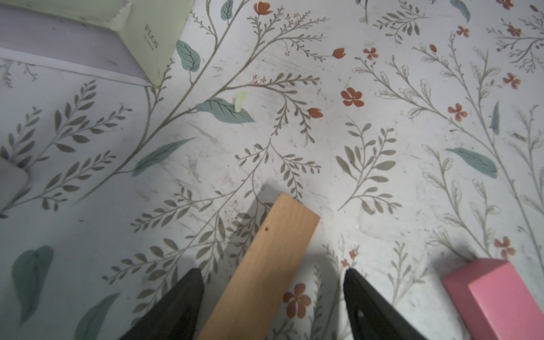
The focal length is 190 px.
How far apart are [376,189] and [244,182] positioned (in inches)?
3.25

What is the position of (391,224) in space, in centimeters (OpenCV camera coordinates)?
(7.2, 3.1, 11.5)

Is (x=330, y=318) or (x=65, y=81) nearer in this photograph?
(x=330, y=318)

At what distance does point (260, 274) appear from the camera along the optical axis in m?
0.088

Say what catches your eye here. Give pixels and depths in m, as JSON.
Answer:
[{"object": "plain tan block", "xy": [265, 259], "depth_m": 0.089}]

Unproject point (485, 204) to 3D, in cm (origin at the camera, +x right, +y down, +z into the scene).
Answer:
(13.7, 2.1, 12.2)

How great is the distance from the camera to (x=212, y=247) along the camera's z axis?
0.344ft

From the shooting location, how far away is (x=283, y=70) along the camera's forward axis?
0.144 metres

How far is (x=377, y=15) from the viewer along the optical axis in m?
0.169

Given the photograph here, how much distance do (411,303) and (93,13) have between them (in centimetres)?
21.7

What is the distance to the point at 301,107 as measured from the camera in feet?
0.444

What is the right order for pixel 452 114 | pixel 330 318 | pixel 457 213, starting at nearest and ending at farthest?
pixel 330 318
pixel 457 213
pixel 452 114

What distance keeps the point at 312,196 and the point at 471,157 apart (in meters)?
0.116

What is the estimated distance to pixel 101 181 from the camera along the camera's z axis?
112mm

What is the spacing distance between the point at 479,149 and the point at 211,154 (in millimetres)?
184

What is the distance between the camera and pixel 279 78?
0.142 metres

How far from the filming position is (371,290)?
3.02 inches

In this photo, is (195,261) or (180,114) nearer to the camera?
(195,261)
